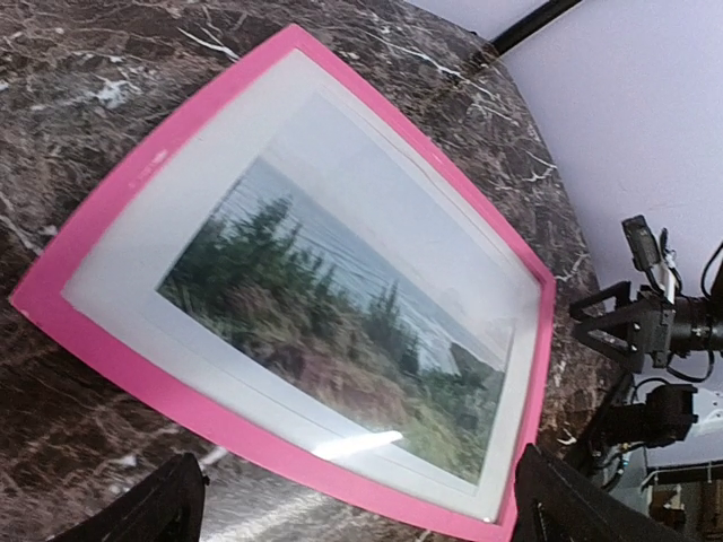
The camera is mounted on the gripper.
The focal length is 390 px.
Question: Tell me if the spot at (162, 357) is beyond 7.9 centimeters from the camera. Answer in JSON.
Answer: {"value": true}

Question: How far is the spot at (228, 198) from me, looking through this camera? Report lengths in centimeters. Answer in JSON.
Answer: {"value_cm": 24.7}

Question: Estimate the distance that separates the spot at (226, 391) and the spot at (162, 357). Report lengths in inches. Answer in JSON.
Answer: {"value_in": 1.7}

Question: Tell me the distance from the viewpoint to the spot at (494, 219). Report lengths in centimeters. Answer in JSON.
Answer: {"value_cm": 41.3}

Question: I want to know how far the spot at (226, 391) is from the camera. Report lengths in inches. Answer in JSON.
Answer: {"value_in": 8.3}

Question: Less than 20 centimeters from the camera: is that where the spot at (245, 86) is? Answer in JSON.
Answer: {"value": false}

